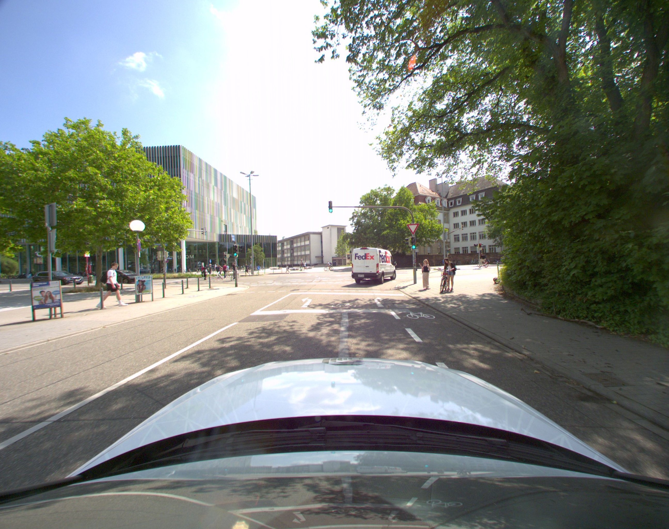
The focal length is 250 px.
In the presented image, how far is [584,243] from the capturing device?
5.34m

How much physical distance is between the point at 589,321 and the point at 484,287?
7150mm

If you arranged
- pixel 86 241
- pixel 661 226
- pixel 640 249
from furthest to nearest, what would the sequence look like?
pixel 86 241 > pixel 640 249 > pixel 661 226

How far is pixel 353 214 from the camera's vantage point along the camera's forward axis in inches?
2070

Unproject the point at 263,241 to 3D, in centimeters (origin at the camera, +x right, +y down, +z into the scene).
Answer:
(-2277, -637, 7569)

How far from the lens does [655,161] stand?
4.34 m

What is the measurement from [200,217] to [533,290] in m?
67.7

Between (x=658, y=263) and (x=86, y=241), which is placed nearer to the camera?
(x=658, y=263)

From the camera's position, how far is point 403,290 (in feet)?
44.4

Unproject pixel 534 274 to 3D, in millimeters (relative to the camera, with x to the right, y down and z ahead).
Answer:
(6148, 365, 7872)

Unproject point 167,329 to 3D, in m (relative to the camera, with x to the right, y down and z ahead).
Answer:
(-4.35, 1.67, 6.35)

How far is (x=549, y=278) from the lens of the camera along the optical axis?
21.5 feet

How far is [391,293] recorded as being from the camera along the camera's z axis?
40.3 ft

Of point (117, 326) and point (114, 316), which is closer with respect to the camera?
point (117, 326)

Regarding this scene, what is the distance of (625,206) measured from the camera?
523 centimetres

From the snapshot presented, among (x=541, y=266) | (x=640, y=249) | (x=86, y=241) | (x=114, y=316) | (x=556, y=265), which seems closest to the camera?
(x=640, y=249)

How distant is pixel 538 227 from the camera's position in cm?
657

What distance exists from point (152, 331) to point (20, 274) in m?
90.9

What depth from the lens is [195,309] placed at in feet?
32.0

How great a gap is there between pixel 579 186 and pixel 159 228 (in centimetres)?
2149

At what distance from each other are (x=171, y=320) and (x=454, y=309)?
8796 mm

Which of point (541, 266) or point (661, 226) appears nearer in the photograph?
point (661, 226)

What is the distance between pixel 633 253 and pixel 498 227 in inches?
202
